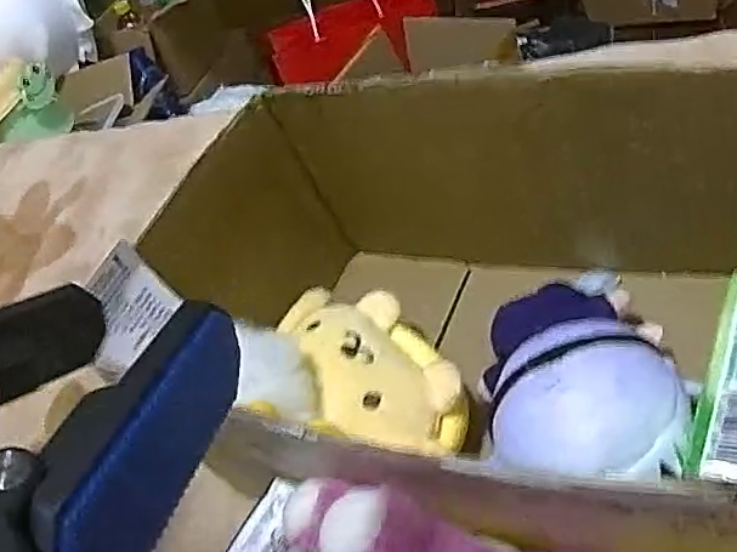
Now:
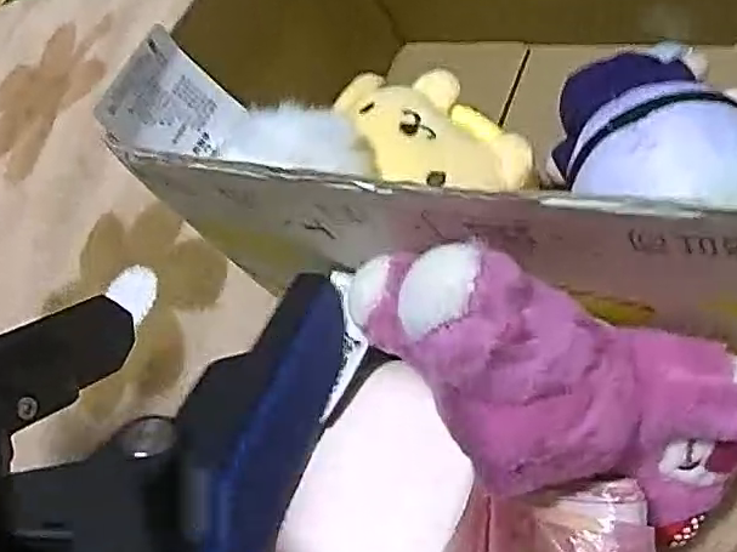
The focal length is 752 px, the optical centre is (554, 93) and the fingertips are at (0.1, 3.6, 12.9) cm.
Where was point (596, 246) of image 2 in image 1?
[494, 497]
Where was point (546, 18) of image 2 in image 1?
[487, 240]
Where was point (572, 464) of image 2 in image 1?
out of view
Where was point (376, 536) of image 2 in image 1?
out of view
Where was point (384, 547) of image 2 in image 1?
out of view
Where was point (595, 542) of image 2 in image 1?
out of view
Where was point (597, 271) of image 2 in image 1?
[499, 510]
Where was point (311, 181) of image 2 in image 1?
[252, 419]
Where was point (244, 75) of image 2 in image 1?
[202, 286]
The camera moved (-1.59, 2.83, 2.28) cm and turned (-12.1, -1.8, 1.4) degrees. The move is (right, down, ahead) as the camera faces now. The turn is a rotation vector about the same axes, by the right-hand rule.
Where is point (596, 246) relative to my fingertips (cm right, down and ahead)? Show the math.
Same point in image 1: (494, 497)
Lens distortion: too large to triangulate
Estimated depth ≈ 15.3 cm
Right of the camera = (x − centre x) × depth / focal length = (596 − 554) × 15.3 / 752 = 0.9 cm
Down from the camera = (y − centre y) × depth / focal length = (246 − 93) × 15.3 / 752 = 3.1 cm
From the fingertips = (right, down, depth) − fingertips = (0.9, 3.1, 15.3) − (0.1, 3.6, 12.9) = (0.8, -0.5, 2.4) cm
Would closing now pinch that exact spot? no
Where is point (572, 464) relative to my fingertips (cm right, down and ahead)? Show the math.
Same point in image 1: out of view, so can't triangulate
Estimated depth ≈ 14.5 cm
Right of the camera ≈ 0.4 cm
Down from the camera ≈ 7.8 cm
From the fingertips = (right, down, depth) − fingertips = (0.4, 7.8, 14.5) − (0.1, 3.6, 12.9) = (0.3, 4.2, 1.6) cm
Would closing now pinch that exact spot? no
